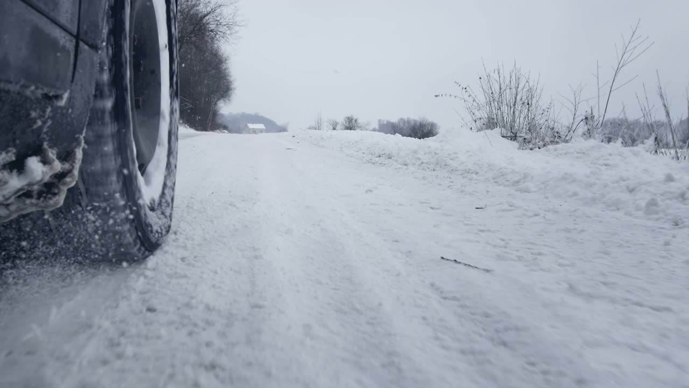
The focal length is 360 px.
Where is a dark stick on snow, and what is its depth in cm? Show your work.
Location: (467, 264)
Edge pixels: (440, 257), (492, 271)
Size in the image = sqrt((492 - 440)**2 + (271 - 257)**2) = 54 px
True size ~ 11.5 cm
Distance = focal length * true size / size in the image = 360 * 11.5 / 54 = 76.7 cm
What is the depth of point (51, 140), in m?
0.474
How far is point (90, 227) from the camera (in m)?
0.628
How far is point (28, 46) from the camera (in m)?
0.428
